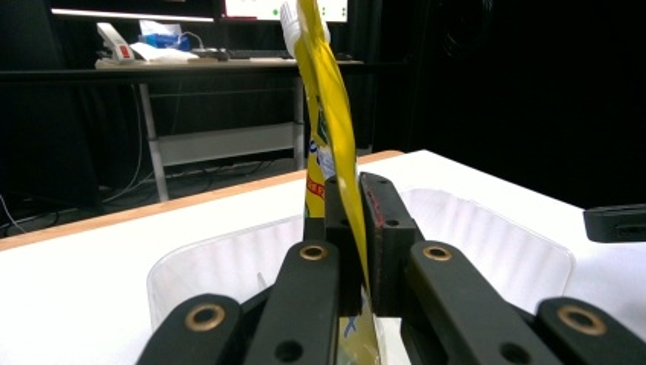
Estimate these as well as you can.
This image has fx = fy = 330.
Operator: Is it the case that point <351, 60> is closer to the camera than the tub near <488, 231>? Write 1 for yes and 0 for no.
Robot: 0
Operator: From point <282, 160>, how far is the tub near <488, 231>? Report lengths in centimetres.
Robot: Close to 205.1 centimetres.
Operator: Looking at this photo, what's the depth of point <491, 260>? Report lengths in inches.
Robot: It's about 10.1 inches away.
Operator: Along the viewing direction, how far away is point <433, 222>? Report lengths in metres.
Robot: 0.291 metres from the camera.
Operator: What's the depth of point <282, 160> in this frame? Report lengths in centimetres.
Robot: Looks like 226.6 centimetres.
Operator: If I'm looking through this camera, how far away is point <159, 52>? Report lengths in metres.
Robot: Depth: 1.154 metres.
